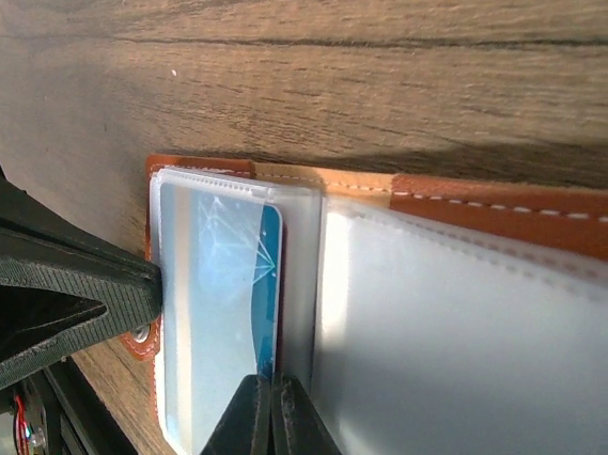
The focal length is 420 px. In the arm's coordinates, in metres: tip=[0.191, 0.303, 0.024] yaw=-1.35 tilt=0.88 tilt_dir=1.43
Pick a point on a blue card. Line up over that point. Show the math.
Blue card: at (223, 271)
Where the gripper would land: (306, 384)
Gap right in the image: about -0.017 m
Gap up in the image: about 0.027 m
Image right, in the arm's axes = (cos(yaw), sin(yaw)) = (cos(-1.35), sin(-1.35)) = (0.219, -0.976)
Image up, in the arm's axes = (-sin(yaw), cos(yaw)) = (0.976, 0.219)
Move = gap right * image right + gap up * image up = -0.017 * (0.219, -0.976) + 0.027 * (0.976, 0.219) = (0.023, 0.023) m
New position = tip + move = (0.191, 0.303) + (0.023, 0.023) = (0.214, 0.326) m
Length of the move = sqrt(0.023^2 + 0.023^2) = 0.033 m
Lined up to begin with (within 0.02 m)? 0.033 >= 0.02, so no
